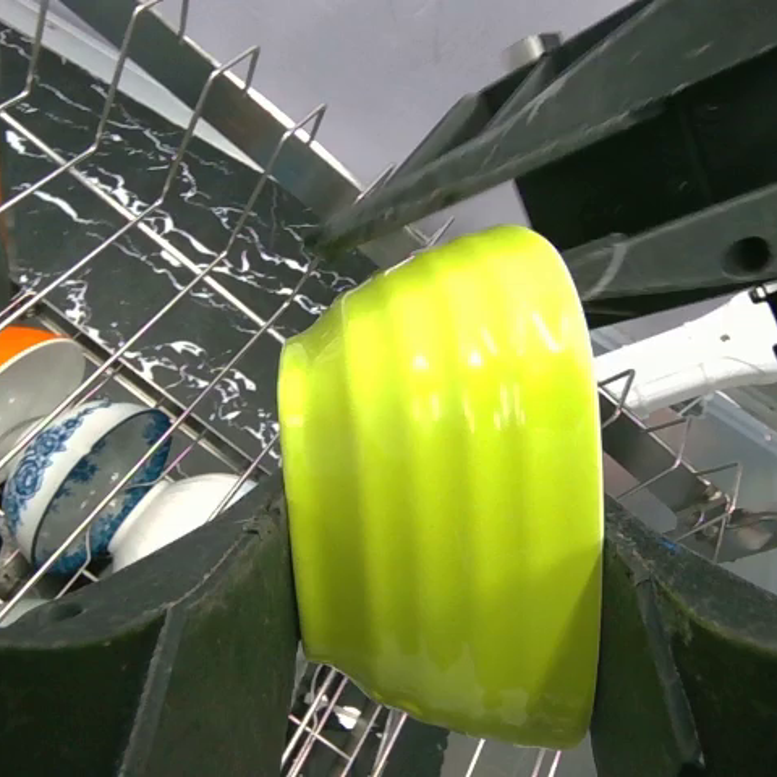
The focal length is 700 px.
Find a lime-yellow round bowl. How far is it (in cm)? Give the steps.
Location: (439, 411)
Opposite edges: (289, 505), (601, 482)
Apparent span = sqrt((601 - 289)^2 + (505 - 482)^2) = 313 px
Physical span ≈ 5.1 cm
Distance from the camera = focal length * physical span / apparent span = 700 * 5.1 / 313 = 11.4 cm
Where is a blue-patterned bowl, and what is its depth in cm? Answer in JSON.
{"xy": [86, 449], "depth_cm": 39.0}
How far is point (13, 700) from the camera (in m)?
0.049
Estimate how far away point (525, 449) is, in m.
0.105
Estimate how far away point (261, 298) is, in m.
0.649
